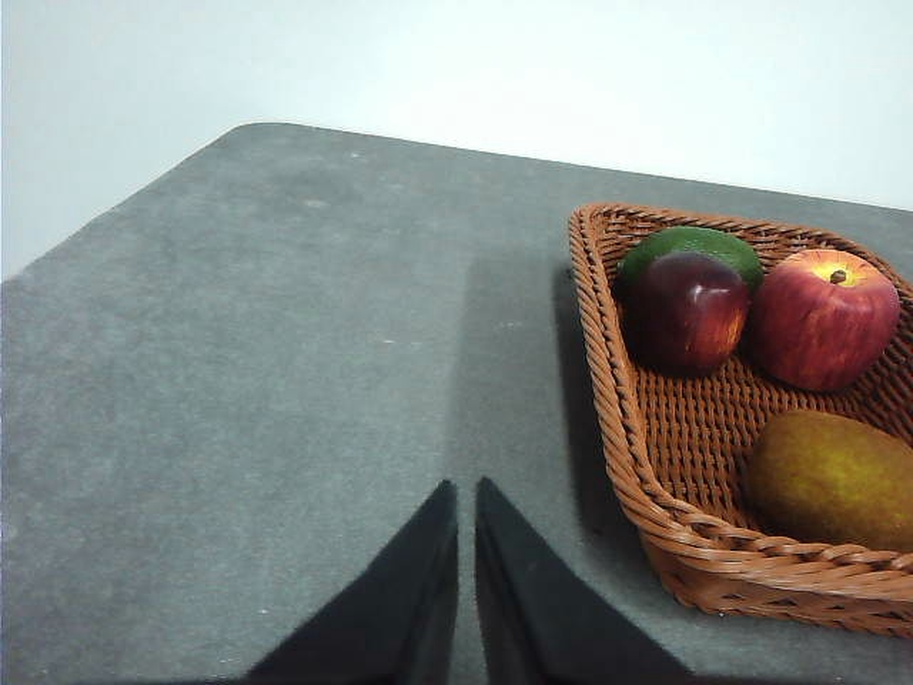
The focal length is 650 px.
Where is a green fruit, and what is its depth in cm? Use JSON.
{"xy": [829, 478], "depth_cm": 24.7}
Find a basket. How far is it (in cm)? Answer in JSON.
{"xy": [679, 435], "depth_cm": 32.4}
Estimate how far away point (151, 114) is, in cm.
69.1
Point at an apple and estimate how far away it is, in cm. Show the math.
Position in the image: (825, 310)
Edge pixels: (782, 378), (861, 258)
Span in the image = √((861 − 782)² + (378 − 258)²) = 144 px
True span ≈ 7.8 cm
Depth = focal length × true span ÷ span in the image = 650 × 7.8 ÷ 144 = 35.2 cm
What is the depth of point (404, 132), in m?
0.688
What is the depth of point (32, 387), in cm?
30.2
